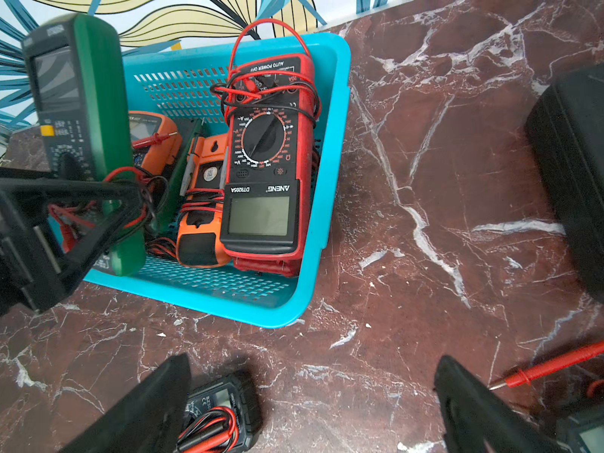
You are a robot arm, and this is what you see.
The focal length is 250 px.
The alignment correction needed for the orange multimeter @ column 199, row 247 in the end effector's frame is 5.1 inches left and 2.7 inches down.
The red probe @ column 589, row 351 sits 10.3 inches from the gripper's fingertips.
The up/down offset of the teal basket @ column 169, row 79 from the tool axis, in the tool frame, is 3.8 inches up.
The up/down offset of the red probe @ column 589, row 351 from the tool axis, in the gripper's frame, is 3.6 inches down.
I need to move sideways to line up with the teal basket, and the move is 7.4 inches left.
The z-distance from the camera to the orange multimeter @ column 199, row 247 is 11.7 inches.
